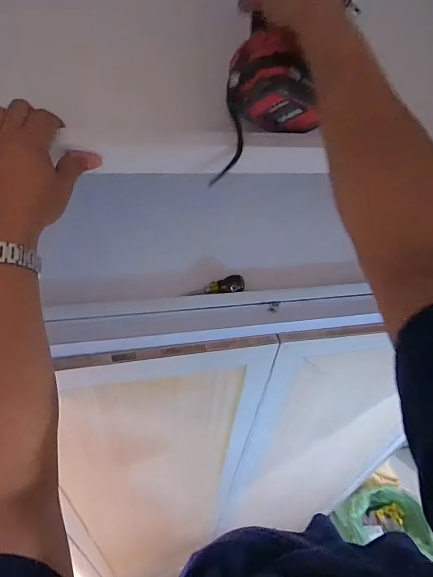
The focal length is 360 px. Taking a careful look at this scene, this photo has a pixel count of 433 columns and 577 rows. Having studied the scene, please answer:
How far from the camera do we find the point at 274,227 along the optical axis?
0.55 m

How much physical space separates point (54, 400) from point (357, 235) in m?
0.29

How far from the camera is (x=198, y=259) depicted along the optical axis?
598 millimetres

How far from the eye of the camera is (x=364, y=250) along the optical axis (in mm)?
299

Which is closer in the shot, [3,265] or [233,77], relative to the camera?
[3,265]

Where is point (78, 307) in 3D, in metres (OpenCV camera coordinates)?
(-0.210, 0.029, 0.542)

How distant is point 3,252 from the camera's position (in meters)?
0.30

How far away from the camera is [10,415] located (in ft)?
0.87

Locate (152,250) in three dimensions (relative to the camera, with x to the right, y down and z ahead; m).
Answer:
(-0.106, -0.062, 0.584)

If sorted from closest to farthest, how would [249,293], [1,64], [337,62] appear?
[337,62] < [1,64] < [249,293]

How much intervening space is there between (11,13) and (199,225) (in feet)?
1.18

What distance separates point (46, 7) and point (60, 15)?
0.02 meters

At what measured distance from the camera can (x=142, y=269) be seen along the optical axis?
0.58 metres

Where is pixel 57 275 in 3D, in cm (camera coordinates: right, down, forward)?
(-23.4, -1.9, 52.2)

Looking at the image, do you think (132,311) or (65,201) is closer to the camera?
(65,201)

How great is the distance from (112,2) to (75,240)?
0.33m

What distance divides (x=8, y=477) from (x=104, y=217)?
38.6 centimetres

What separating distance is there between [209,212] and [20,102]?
0.962ft

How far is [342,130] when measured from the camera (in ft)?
1.01

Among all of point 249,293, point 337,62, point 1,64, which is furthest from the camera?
point 249,293

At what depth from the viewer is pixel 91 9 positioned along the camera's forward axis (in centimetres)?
47.4

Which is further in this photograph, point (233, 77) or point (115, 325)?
point (115, 325)

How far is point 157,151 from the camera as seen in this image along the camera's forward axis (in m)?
0.55
